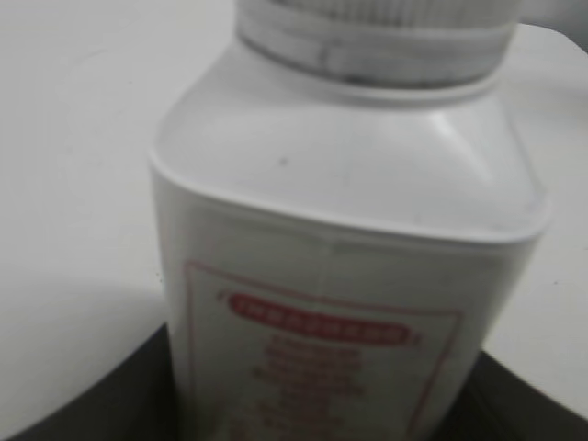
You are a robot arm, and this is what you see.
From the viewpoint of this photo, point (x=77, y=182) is 7 inches away.
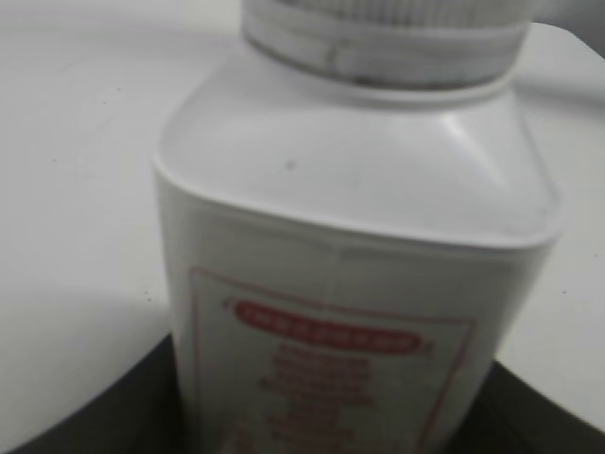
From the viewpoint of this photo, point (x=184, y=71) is 11 inches away.
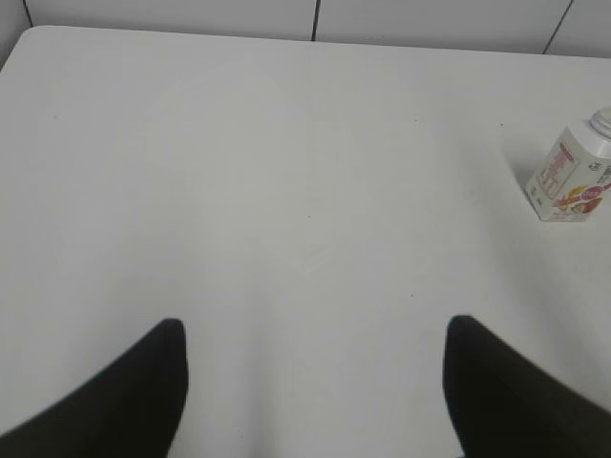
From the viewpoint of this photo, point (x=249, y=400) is 13 inches away.
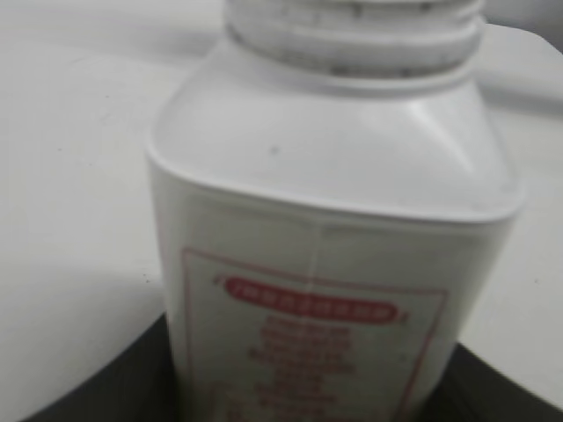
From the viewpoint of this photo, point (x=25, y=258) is 6 inches away.
